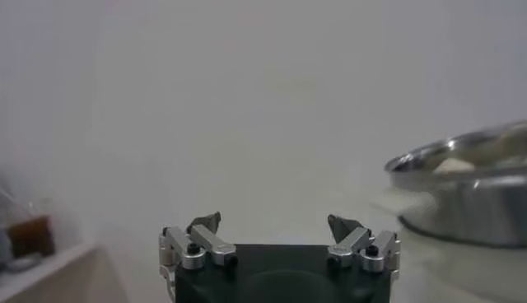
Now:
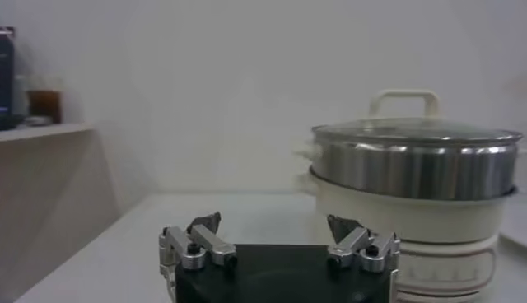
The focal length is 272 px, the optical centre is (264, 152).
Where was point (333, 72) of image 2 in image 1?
[355, 101]
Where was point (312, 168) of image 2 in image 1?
[412, 225]
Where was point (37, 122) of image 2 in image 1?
[23, 265]
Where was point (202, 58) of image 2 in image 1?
[206, 128]
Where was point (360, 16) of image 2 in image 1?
[363, 35]
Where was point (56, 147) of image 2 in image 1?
[54, 284]
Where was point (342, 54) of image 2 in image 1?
[358, 79]
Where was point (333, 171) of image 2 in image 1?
[470, 227]
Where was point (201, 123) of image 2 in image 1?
[223, 202]
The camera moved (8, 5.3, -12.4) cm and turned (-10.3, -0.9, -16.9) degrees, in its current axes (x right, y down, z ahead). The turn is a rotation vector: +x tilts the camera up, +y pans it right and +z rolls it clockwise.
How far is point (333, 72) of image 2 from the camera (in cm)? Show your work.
Match in image 1: (355, 101)
Lens distortion: small
Without the rotation = (355, 101) rotated by (10.3, 0.9, 16.9) degrees = (383, 80)
Parallax in x = 383 - 333 = 50 px
Pixels from centre = 383 - 264 = 119 px
Depth = (focal length · move right - pixels from centre · move ahead) / parallax = (272 · 8 - 119 · (-12.4)) / 50 = (2176 - (-1475.6)) / 50 = 3651.6 / 50 = 73.0 cm
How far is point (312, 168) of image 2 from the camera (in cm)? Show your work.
Match in image 1: (412, 225)
Lens distortion: small
Without the rotation = (412, 225) rotated by (10.3, 0.9, 16.9) degrees = (391, 214)
Parallax in x = 391 - 312 = 79 px
Pixels from centre = 391 - 264 = 127 px
Depth = (focal length · move right - pixels from centre · move ahead) / parallax = (272 · 8 - 127 · (-12.4)) / 79 = (2176 - (-1574.8)) / 79 = 3750.8 / 79 = 47.5 cm
